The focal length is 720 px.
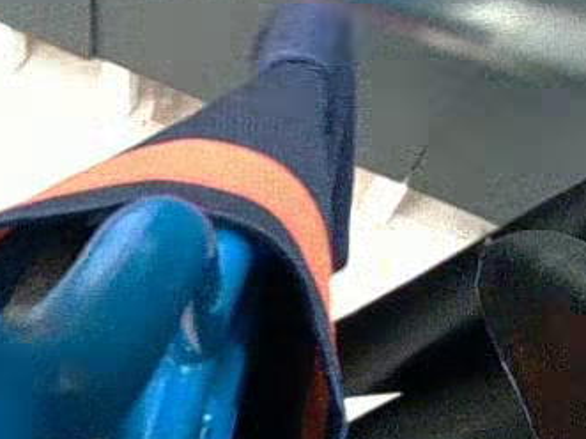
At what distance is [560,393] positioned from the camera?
0.086 metres

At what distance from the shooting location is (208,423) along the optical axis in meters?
0.079

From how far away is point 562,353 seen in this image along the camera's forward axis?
0.285ft

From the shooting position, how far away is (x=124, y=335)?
0.183 feet

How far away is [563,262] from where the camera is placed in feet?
0.295

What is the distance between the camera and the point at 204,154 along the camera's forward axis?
10.7 centimetres

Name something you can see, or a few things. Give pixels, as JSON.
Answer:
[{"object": "blue hanger", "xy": [137, 379]}]

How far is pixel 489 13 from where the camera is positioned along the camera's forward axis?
0.105m
